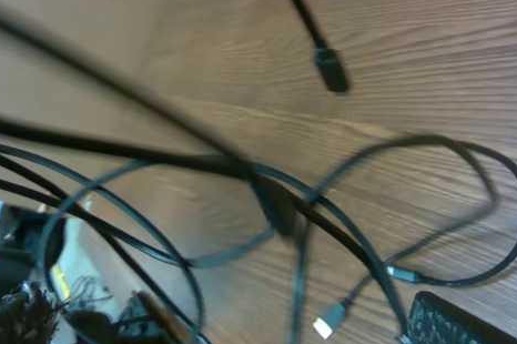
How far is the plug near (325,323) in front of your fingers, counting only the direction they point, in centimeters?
Around 20.6 cm to go.
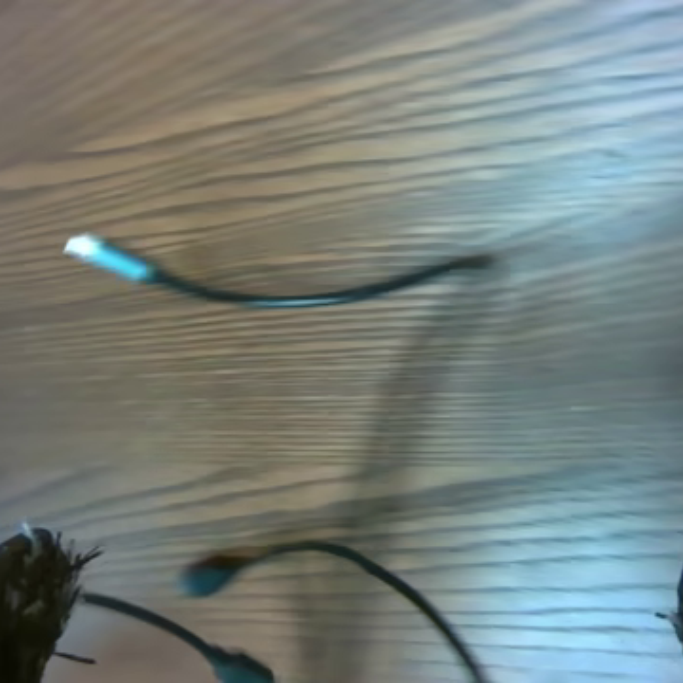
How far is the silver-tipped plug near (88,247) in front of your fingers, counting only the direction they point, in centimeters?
Around 22.5 cm to go.
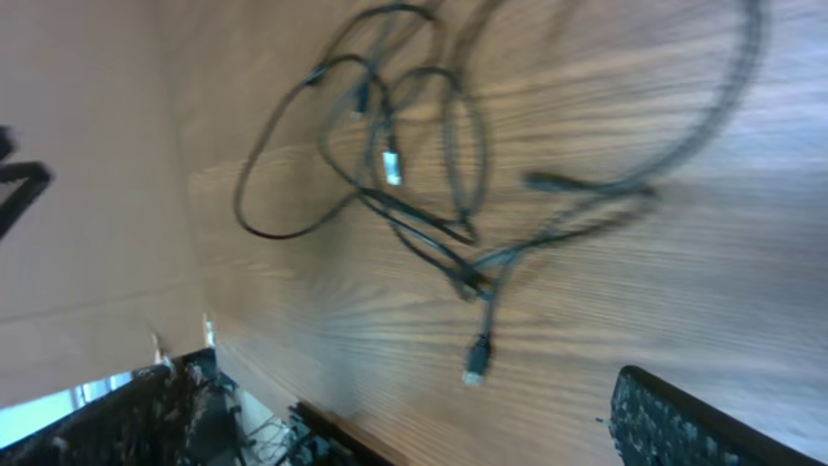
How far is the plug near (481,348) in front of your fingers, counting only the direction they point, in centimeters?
Around 19.4 cm to go.
